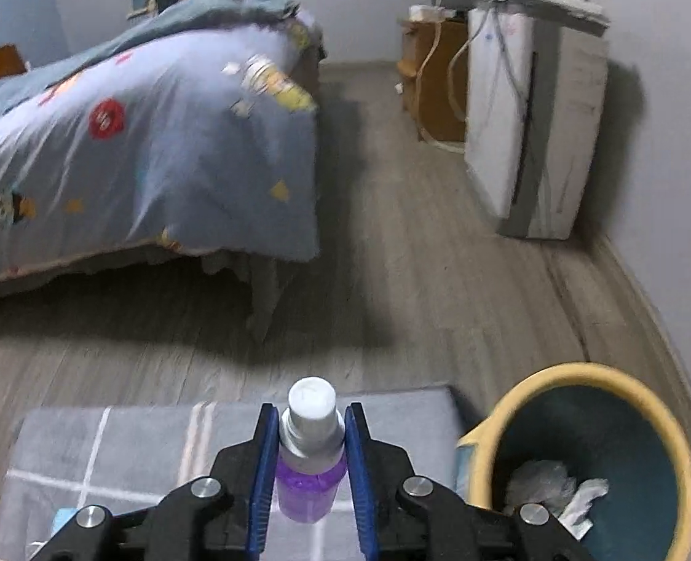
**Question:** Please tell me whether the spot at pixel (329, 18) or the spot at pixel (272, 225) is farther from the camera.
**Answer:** The spot at pixel (329, 18).

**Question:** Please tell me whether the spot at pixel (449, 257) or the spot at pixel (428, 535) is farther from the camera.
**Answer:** The spot at pixel (449, 257).

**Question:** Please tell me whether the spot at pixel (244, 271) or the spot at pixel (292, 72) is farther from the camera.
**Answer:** The spot at pixel (292, 72).

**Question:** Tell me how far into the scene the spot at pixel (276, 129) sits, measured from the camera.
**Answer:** 52.3 cm.

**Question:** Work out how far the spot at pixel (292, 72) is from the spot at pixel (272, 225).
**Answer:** 51.6 cm.

